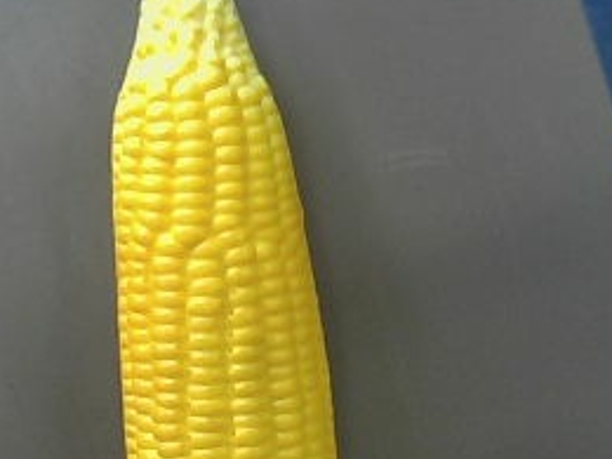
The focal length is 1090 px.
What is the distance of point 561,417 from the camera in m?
0.288

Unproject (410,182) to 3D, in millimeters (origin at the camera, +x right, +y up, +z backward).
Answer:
(26, 11, -279)

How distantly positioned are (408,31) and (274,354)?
9.1cm

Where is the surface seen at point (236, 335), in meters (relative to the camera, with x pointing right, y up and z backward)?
(-0.015, -0.023, -0.231)

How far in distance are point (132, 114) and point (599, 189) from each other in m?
0.121

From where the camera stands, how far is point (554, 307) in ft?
0.939

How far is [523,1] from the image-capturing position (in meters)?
0.280

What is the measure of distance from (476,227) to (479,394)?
43 millimetres

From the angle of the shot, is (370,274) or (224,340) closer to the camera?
(224,340)

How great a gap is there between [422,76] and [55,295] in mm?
106

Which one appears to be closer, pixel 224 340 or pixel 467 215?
pixel 224 340

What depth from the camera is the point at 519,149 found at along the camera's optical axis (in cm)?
28.2

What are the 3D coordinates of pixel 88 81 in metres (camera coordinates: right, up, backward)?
(-0.054, 0.037, -0.268)

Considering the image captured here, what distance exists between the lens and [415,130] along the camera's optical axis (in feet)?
0.914

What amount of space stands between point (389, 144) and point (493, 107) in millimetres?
27

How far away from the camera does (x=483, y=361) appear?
285 millimetres

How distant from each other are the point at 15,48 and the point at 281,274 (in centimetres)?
8.9

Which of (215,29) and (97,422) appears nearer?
(215,29)

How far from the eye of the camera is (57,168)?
268 mm

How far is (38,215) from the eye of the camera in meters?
0.268

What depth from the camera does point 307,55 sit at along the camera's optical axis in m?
0.274
